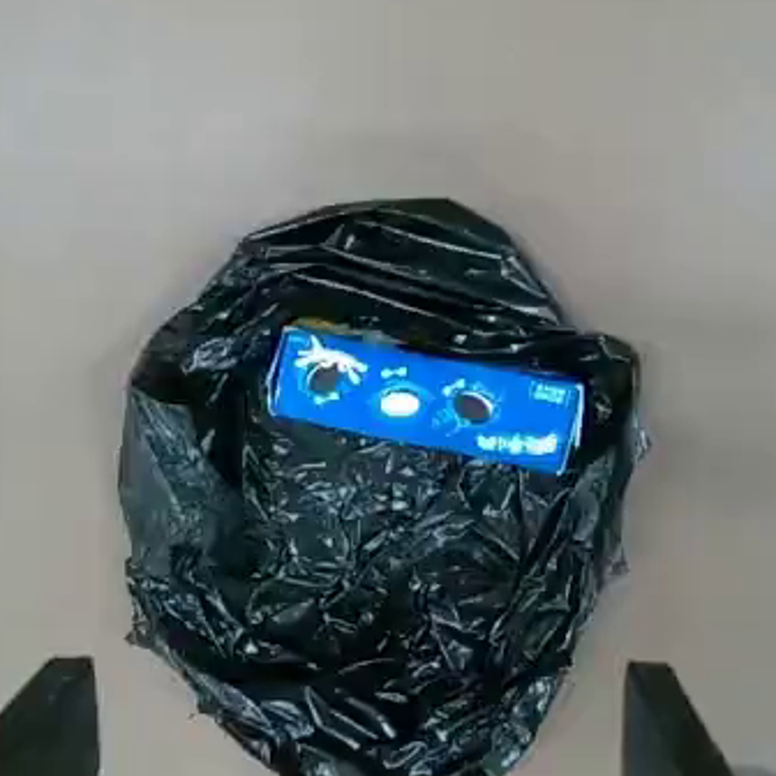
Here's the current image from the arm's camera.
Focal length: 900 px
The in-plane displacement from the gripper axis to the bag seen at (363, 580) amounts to 3.2 cm to the left and 13.4 cm down.
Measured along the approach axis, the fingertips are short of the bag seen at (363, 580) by 42.4 cm.
